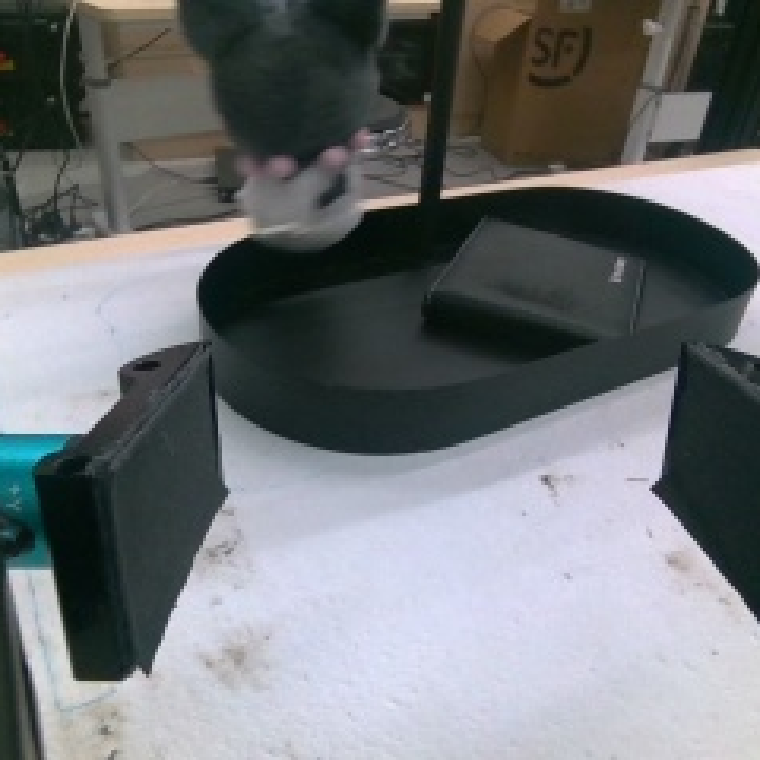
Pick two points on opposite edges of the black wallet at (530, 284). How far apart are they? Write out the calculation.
Real size ≈ 9.7 cm
Endpoints: (447, 269), (637, 304)
Size in pixels = sqrt((637 - 447)^2 + (304 - 269)^2) = 193 px
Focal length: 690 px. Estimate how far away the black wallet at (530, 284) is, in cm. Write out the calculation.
Distance = focal length * real size / size in pixels = 690 * 9.7 / 193 = 34.7 cm
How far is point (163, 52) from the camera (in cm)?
173.4
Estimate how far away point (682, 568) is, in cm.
22.3
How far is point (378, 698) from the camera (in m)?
0.180
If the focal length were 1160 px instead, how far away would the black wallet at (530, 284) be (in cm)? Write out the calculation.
Distance = focal length * real size / size in pixels = 1160 * 9.7 / 193 = 58.3 cm
